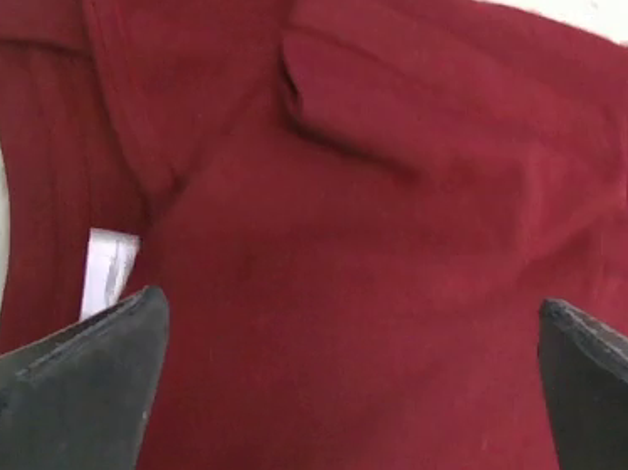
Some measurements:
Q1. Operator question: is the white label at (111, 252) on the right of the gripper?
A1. no

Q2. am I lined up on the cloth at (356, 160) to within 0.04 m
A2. no

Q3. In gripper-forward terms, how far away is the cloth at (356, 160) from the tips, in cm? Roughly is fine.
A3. 11 cm

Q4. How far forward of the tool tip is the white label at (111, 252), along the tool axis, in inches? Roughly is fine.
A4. 2 in

